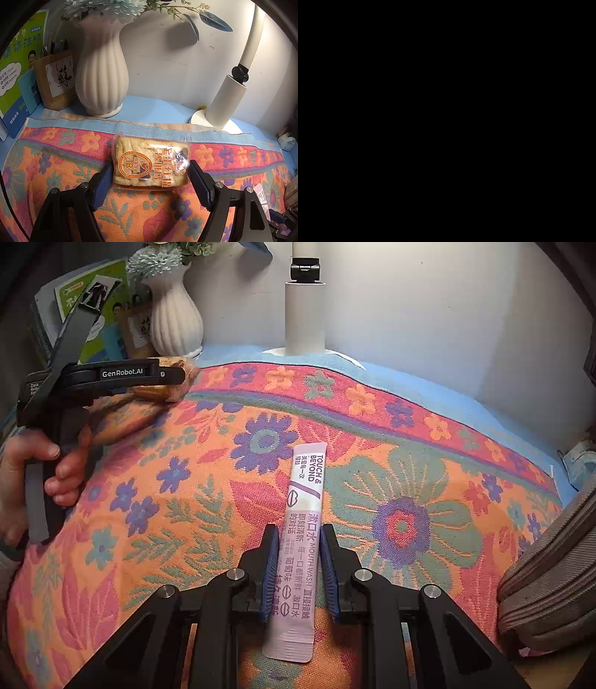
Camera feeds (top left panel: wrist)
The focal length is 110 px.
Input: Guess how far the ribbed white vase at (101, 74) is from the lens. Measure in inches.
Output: It's roughly 5.1 in from the lens.
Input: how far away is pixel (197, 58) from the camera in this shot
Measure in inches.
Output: It's about 7.2 in away.
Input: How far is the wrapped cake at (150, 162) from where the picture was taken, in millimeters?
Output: The wrapped cake at (150, 162) sits about 95 mm away.
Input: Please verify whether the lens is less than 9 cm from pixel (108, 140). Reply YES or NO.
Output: NO
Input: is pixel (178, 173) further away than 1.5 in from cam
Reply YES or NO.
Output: YES
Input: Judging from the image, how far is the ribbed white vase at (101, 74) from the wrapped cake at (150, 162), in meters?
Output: ~0.126 m
